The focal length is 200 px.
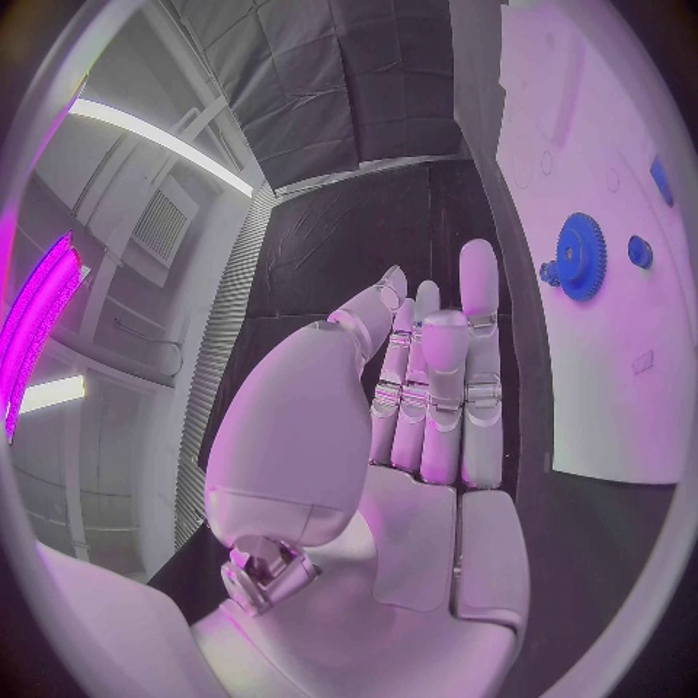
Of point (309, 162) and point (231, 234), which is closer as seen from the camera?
point (309, 162)

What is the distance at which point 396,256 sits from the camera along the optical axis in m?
0.820

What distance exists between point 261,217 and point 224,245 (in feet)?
1.428

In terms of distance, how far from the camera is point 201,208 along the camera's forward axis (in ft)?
5.694

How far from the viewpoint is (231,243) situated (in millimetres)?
1422

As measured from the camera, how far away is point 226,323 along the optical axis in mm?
1148

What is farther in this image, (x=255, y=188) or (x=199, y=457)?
(x=255, y=188)

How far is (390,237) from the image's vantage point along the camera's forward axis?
85.6 cm

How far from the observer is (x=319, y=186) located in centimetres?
117.6

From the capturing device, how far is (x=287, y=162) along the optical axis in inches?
40.33

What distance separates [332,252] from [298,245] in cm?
25.9

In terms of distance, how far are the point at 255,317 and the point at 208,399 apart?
515mm

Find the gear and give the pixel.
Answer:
(580,258)

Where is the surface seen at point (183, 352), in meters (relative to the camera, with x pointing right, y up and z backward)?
(-1.378, -0.016, -1.263)

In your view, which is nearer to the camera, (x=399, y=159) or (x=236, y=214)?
(x=399, y=159)

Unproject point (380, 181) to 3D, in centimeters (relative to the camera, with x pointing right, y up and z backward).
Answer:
(15.8, 78.7, -98.3)

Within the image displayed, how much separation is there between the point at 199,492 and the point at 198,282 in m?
1.417

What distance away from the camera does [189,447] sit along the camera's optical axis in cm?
97.3
